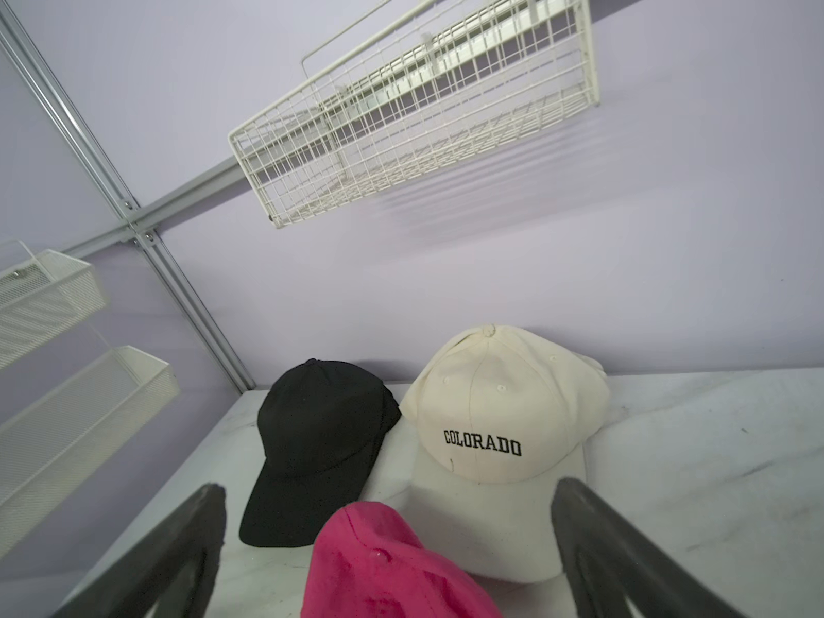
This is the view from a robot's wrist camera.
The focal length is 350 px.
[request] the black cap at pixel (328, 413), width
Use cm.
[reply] Something like 15.8 centimetres.
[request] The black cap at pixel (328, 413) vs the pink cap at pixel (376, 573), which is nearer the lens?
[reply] The pink cap is in front.
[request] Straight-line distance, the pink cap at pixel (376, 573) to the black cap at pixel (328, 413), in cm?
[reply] I get 19.1 centimetres.
